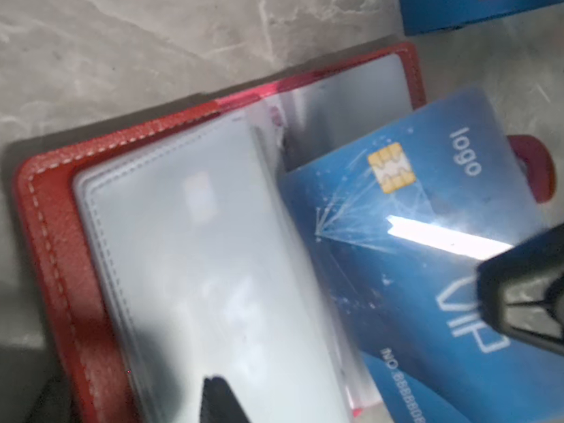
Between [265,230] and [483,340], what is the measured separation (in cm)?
6.0

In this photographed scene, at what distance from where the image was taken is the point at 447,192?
5.34 inches

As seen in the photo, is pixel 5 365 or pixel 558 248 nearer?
pixel 5 365

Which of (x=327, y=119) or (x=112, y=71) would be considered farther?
(x=327, y=119)

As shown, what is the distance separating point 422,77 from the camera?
0.680 feet

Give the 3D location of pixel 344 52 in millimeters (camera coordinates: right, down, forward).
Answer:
(20, -53, 168)

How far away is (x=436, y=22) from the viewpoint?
7.68 inches

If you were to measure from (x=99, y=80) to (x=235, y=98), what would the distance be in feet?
0.134

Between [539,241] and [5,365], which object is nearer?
[5,365]

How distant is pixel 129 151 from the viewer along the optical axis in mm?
101

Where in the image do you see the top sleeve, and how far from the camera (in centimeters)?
(203, 269), 11.7 centimeters

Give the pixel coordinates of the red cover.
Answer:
(56, 240)

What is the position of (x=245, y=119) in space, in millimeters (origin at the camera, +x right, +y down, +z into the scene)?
(-11, -24, 129)

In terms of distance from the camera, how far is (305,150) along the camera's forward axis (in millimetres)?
149

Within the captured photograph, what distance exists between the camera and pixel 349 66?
16.7 centimetres

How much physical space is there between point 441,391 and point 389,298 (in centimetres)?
2.7

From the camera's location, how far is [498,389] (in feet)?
0.484

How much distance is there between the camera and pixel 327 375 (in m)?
0.154

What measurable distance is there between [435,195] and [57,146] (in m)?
0.097
